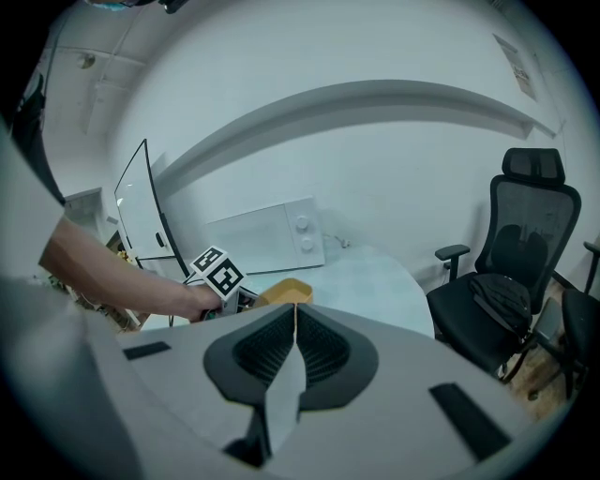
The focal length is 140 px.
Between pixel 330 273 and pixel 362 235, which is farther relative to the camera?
pixel 362 235

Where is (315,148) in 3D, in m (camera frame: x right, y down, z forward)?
(0.081, -0.467, 0.672)

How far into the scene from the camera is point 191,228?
3.483 ft

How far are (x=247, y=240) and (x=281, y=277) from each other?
18.6 cm

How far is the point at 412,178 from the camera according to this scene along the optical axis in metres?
0.607

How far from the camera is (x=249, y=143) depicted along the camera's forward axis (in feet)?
2.389

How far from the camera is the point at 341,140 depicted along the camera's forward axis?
629mm

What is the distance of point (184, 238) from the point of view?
1.133 metres

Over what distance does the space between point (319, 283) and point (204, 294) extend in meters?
0.320

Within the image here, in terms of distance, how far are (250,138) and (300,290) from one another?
2.821 ft

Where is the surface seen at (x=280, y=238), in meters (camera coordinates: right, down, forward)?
(-0.067, 0.005, 0.483)

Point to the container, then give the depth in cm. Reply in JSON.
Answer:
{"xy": [287, 292], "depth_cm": 39.9}

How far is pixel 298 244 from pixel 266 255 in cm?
13.2

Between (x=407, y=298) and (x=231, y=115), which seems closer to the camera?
(x=407, y=298)

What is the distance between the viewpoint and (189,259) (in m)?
1.212

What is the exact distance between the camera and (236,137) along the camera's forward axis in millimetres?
725

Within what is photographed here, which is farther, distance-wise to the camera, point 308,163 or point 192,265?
point 308,163

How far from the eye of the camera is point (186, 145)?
65.7cm
